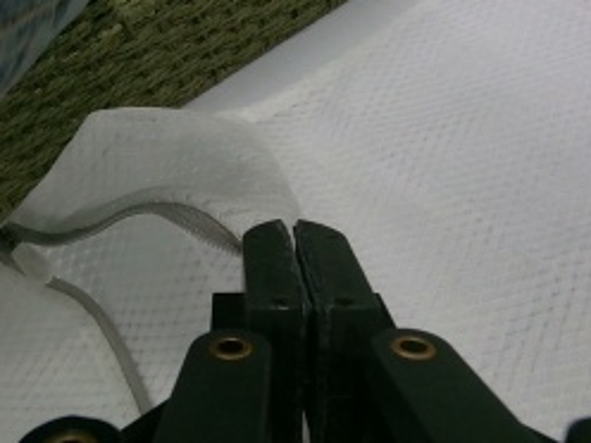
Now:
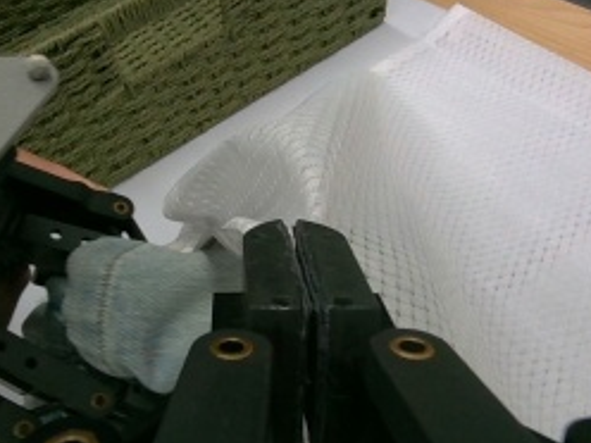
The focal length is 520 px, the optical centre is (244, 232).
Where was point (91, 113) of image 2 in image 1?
[82, 57]
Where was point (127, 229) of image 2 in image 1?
moved
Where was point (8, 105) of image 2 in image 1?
moved
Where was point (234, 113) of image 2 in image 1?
[254, 59]
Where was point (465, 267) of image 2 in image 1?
[552, 234]
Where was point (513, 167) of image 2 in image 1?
out of view
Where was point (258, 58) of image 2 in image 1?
out of view
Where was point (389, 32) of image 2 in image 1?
out of view
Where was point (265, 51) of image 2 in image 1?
out of view
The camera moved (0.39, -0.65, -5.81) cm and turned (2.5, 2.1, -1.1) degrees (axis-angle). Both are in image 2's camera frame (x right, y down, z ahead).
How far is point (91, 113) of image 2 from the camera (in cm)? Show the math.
In image 1: (82, 57)
Lens distortion: small
Corrected for the turn = (82, 57) rotated by (-2.5, -2.1, 1.1) degrees = (66, 77)
Parallax in y = 77 - 113 = -36 px
Pixels from centre = 77 - 232 = -155 px
Depth = (focal length * move down - pixels from centre * move ahead) / parallax = (520 * (-0.65) - (-155) * (-5.81)) / (-36) = (-338 - 900.55) / (-36) = -1238.55 / (-36) = 34.4 cm
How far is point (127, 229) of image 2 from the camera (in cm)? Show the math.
In image 1: it moved, so can't triangulate
Depth ≈ 18.9 cm
